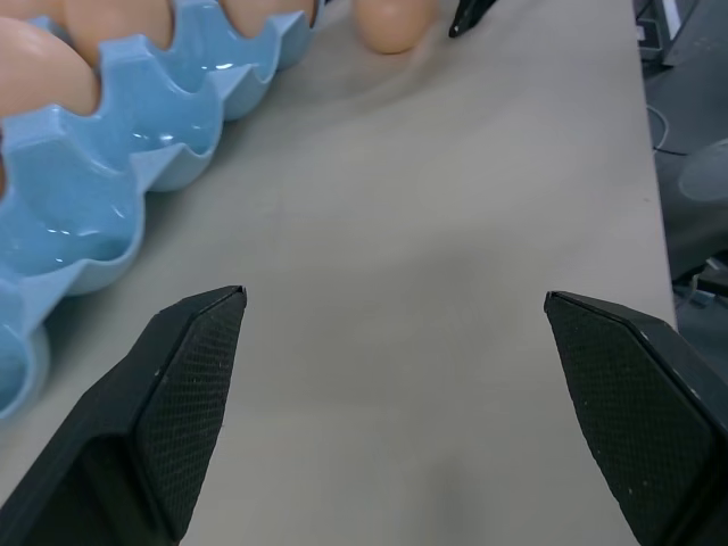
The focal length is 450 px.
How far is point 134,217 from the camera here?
6.26 inches

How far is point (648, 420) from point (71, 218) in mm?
179

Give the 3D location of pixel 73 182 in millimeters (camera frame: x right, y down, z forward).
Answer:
(-101, -32, 154)

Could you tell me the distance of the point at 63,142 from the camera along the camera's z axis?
0.149m

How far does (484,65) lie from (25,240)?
0.721 ft

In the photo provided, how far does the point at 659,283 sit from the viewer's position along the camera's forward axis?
15.1cm

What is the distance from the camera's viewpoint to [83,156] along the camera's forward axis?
6.04 inches

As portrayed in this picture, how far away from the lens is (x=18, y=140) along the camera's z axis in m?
0.145

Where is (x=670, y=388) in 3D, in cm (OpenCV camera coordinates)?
(4.3, 1.6, 6.3)

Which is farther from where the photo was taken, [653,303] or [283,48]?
[283,48]

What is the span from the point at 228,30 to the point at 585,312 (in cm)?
21.3

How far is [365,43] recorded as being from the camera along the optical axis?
0.836ft

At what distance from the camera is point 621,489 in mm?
74

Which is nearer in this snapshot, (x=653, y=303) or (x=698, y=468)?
(x=698, y=468)

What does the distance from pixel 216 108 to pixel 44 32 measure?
0.235 ft

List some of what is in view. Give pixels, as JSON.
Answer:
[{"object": "carton", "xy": [114, 148]}]

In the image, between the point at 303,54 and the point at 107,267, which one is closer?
the point at 107,267

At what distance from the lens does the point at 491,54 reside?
0.786 ft
